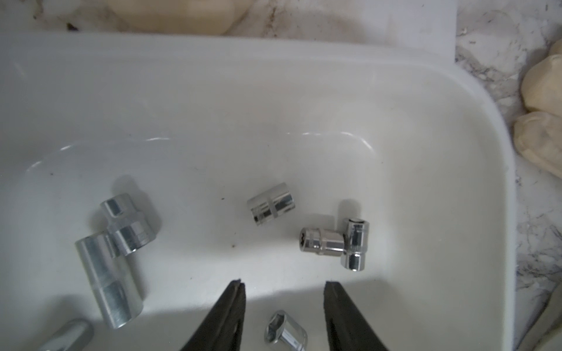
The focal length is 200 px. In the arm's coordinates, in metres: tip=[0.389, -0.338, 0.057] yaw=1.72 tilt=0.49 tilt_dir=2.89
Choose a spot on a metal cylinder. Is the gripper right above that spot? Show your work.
Metal cylinder: pixel (65, 334)
Where the gripper would land: (272, 259)
Offset right in the image: about -0.121 m
Offset up in the image: about -0.033 m
Image right, in the arm's axes = (cos(yaw), sin(yaw)) = (cos(1.72), sin(1.72)) = (-0.149, 0.989)
Image up, in the arm's axes = (-sin(yaw), cos(yaw)) = (-0.989, -0.149)
Move = offset right * image right + offset up * image up = -0.121 * (-0.149, 0.989) + (-0.033) * (-0.989, -0.149) = (0.051, -0.115) m
Goal = tip + move = (0.389, -0.338) + (0.051, -0.115) = (0.440, -0.453) m
Distance to move = sqrt(0.051^2 + (-0.115)^2) = 0.126 m
Lined up (within 0.02 m)? 0.126 >= 0.02, so no
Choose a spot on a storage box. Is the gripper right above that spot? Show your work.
Storage box: pixel (395, 106)
Where the gripper would land: (272, 259)
Offset right in the image: about 0.052 m
Offset up in the image: about 0.082 m
Image right, in the arm's axes = (cos(yaw), sin(yaw)) = (cos(1.72), sin(1.72)) = (-0.149, 0.989)
Image up, in the arm's axes = (-sin(yaw), cos(yaw)) = (-0.989, -0.149)
Move = offset right * image right + offset up * image up = 0.052 * (-0.149, 0.989) + 0.082 * (-0.989, -0.149) = (-0.089, 0.039) m
Goal = tip + move = (0.389, -0.338) + (-0.089, 0.039) = (0.300, -0.299) m
Distance to move = sqrt((-0.089)^2 + 0.039^2) = 0.097 m
Lined up (within 0.02 m)? 0.097 >= 0.02, so no
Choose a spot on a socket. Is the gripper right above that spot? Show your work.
Socket: pixel (285, 334)
Where the gripper would land: (272, 259)
Offset right in the image: about 0.009 m
Offset up in the image: about -0.048 m
Image right, in the arm's axes = (cos(yaw), sin(yaw)) = (cos(1.72), sin(1.72)) = (-0.149, 0.989)
Image up, in the arm's axes = (-sin(yaw), cos(yaw)) = (-0.989, -0.149)
Move = offset right * image right + offset up * image up = 0.009 * (-0.149, 0.989) + (-0.048) * (-0.989, -0.149) = (0.046, 0.016) m
Goal = tip + move = (0.389, -0.338) + (0.046, 0.016) = (0.435, -0.322) m
Distance to move = sqrt(0.046^2 + 0.016^2) = 0.049 m
Lined up (within 0.02 m)? 0.049 >= 0.02, so no
